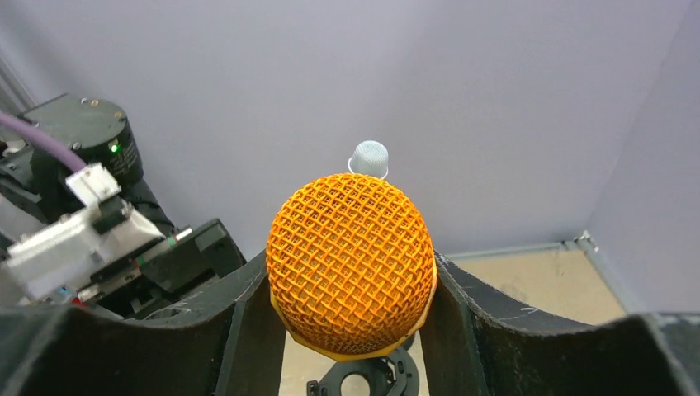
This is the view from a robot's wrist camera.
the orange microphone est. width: 49 millimeters
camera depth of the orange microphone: 99 millimeters
